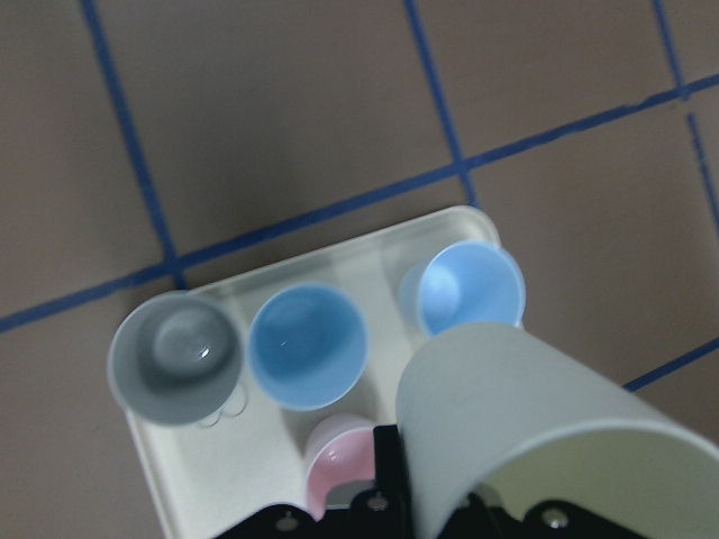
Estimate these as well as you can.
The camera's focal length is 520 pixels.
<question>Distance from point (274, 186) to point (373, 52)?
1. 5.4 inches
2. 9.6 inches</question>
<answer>1. 5.4 inches</answer>
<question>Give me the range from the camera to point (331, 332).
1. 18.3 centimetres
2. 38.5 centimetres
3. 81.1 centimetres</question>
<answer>2. 38.5 centimetres</answer>
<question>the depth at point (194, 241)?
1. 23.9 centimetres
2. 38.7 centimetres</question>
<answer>2. 38.7 centimetres</answer>
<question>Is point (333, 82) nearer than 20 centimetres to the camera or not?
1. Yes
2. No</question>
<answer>2. No</answer>
